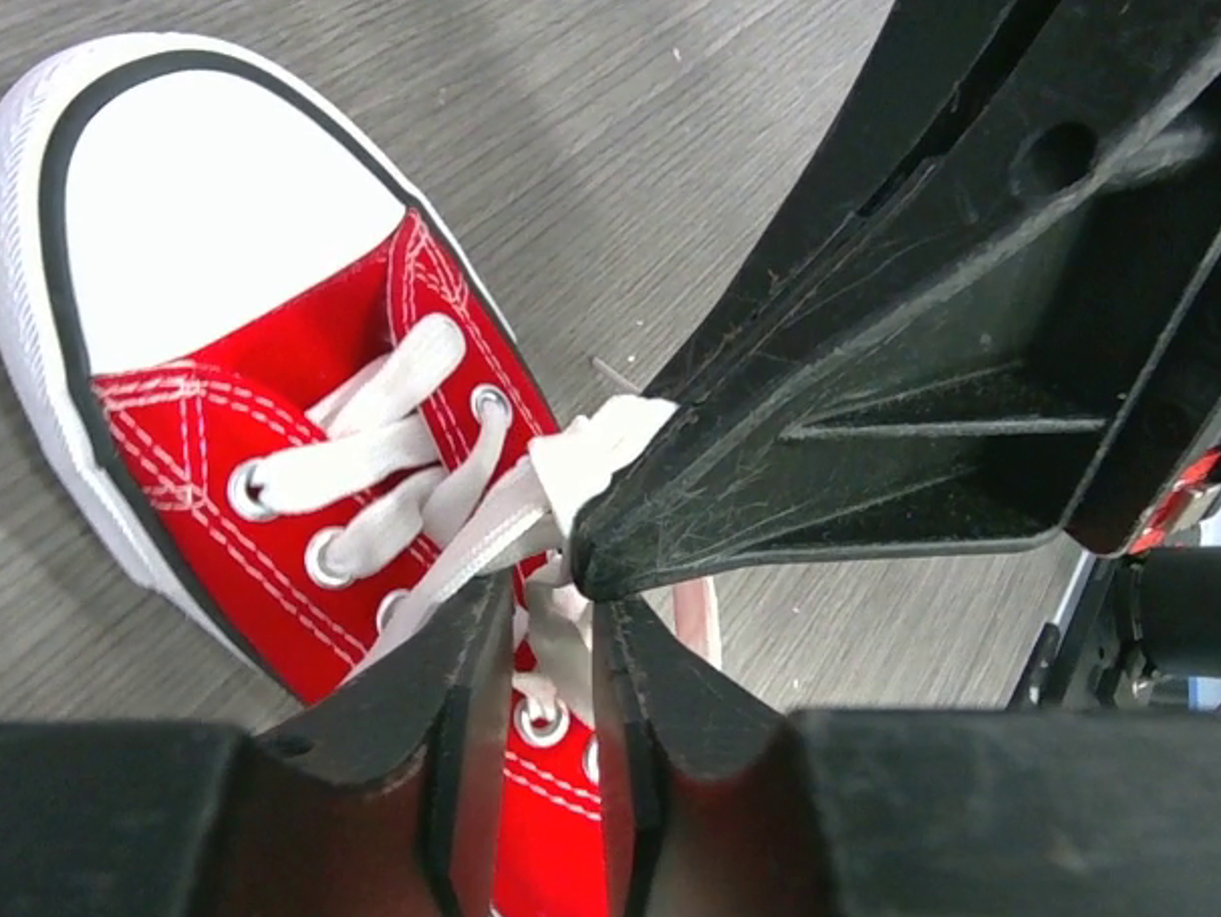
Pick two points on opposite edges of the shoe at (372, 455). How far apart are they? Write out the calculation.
True size ≈ 8.2 cm
Opposite edges: (207, 629), (500, 321)
Size in pixels = sqrt((500 - 207)^2 + (629 - 321)^2) = 425 px
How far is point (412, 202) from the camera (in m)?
0.170
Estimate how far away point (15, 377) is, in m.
0.136
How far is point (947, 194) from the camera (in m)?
0.106
